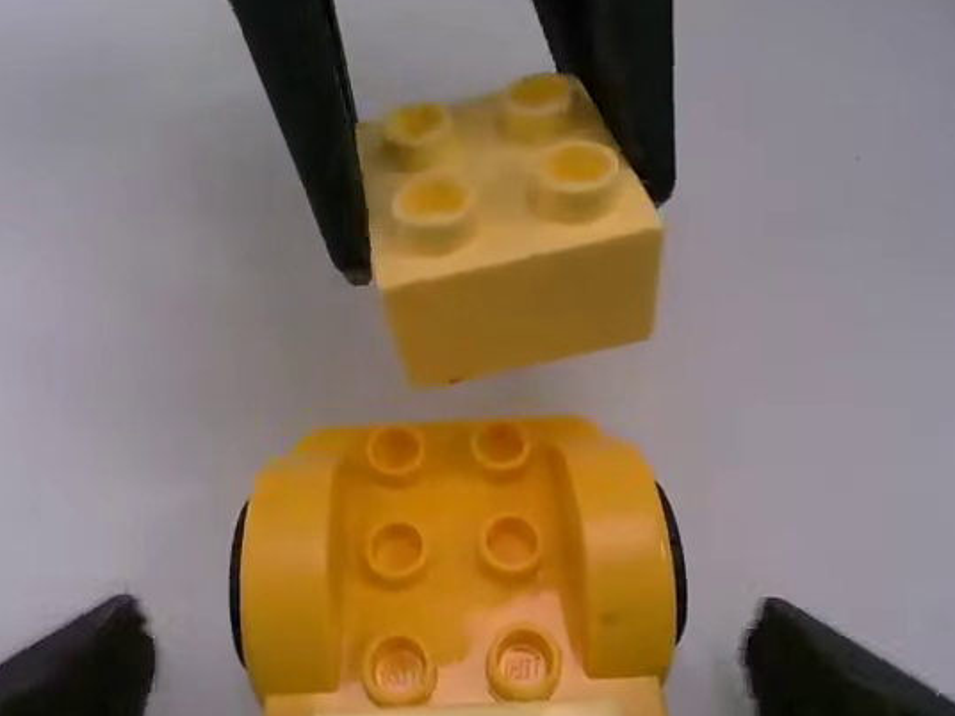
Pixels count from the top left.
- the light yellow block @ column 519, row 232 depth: 7.9 cm
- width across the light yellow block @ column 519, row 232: 3.2 cm
